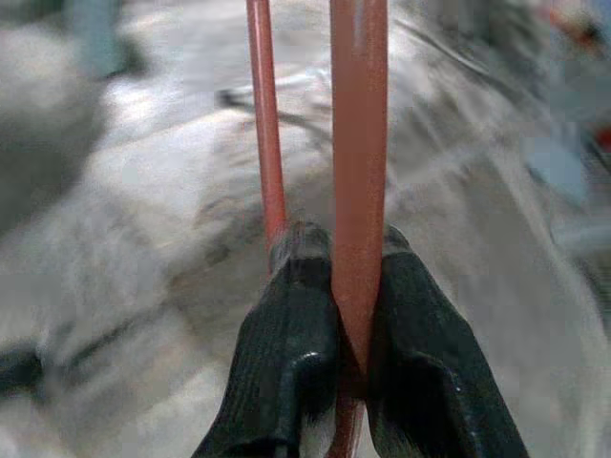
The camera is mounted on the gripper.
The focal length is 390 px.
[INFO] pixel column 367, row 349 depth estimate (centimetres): 6.6
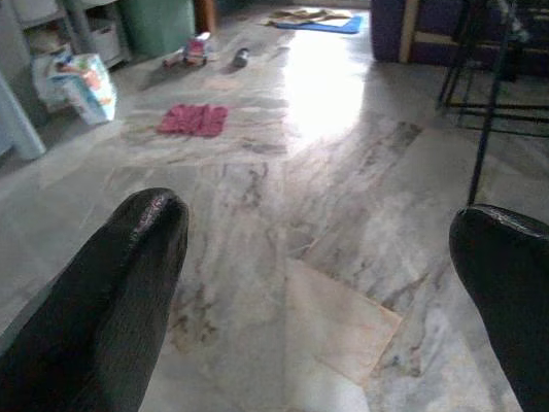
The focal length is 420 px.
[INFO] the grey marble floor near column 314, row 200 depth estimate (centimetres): 133.2
